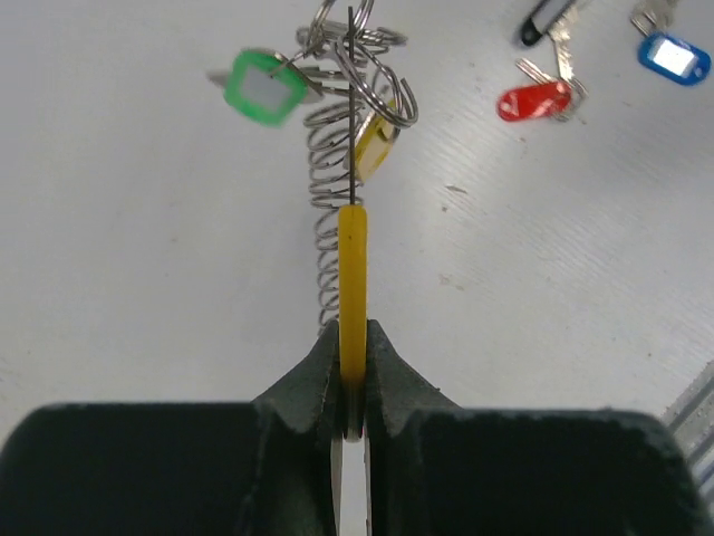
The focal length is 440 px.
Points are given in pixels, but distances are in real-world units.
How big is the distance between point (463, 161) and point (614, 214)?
115 mm

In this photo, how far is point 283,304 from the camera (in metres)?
0.347

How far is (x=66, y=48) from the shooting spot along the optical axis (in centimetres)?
32.5

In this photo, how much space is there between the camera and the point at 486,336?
0.338m

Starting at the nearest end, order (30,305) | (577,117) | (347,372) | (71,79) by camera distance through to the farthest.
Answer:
1. (347,372)
2. (577,117)
3. (71,79)
4. (30,305)

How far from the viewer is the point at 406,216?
0.326 m

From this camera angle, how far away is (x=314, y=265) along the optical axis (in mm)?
339

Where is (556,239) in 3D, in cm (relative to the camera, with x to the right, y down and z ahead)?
(14.6, -2.4, 31.9)

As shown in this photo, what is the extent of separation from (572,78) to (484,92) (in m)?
0.060

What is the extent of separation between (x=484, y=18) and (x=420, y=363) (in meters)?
0.253

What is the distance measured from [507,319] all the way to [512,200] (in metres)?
0.090

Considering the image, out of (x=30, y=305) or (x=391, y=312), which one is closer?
(x=391, y=312)

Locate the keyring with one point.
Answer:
(359, 76)

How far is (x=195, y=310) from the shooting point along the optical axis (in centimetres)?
35.5

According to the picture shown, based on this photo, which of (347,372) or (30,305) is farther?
(30,305)

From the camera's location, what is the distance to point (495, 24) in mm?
296

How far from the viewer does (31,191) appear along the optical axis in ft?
1.144

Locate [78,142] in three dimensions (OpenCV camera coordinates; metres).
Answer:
(-0.218, -0.101, 0.338)
